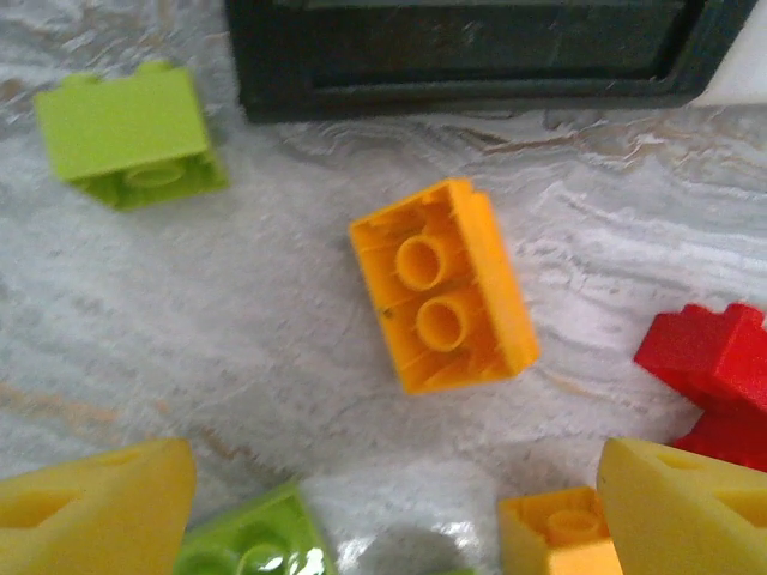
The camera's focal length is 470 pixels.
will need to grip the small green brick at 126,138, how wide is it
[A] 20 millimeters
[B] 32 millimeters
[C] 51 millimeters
B
